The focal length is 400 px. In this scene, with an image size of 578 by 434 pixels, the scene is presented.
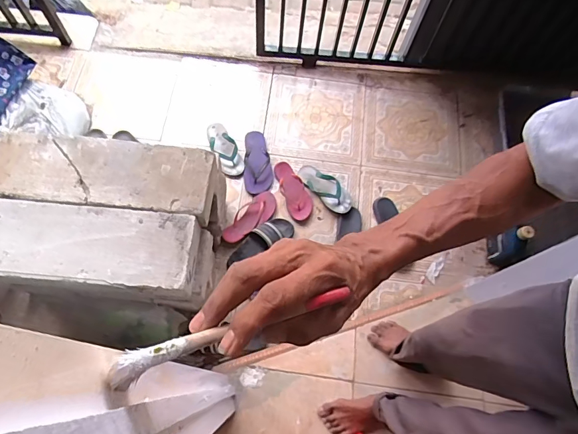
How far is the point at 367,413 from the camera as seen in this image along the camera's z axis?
1.145 m

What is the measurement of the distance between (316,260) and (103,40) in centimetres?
193.9

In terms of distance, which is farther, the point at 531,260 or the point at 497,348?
the point at 531,260

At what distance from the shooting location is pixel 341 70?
1.760 metres

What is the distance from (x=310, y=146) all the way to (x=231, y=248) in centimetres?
52.5

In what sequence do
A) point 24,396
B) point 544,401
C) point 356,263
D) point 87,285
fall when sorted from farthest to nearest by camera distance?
point 87,285 → point 544,401 → point 356,263 → point 24,396

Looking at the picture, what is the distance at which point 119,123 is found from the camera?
5.372 feet

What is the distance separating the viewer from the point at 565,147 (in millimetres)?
331

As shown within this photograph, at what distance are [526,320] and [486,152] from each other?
1295 mm

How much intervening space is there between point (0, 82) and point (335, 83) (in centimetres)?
131.5

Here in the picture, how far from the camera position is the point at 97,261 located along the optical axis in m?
0.980

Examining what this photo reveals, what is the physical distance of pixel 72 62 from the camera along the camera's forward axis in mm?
1763

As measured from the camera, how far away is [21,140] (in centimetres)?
111.5

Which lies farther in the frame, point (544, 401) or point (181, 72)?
point (181, 72)

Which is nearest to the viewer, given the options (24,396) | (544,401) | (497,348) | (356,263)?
(24,396)

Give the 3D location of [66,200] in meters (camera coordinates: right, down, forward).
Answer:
(-0.585, -0.044, 1.036)

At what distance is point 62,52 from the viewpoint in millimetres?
1782

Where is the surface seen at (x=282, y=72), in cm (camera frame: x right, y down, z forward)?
(-3.0, -63.5, 176.2)

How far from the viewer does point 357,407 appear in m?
1.156

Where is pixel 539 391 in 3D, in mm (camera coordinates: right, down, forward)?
(346, 242, 557)

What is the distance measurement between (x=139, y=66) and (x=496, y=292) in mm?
1651

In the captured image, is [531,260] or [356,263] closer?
[356,263]

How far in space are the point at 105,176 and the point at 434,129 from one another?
4.223ft
